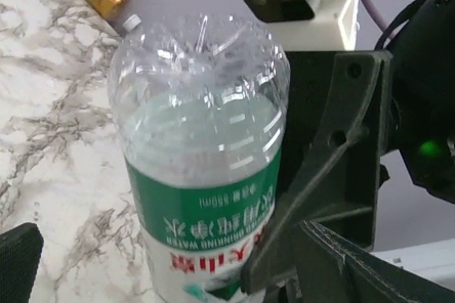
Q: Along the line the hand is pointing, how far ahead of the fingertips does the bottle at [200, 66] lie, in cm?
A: 3.9 cm
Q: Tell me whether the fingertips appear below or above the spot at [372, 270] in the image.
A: above
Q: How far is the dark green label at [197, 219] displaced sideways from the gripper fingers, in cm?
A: 1.1 cm to the right
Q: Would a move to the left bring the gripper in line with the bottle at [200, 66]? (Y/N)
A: N
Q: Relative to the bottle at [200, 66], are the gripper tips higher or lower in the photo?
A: lower
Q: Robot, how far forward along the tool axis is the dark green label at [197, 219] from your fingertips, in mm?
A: 13 mm
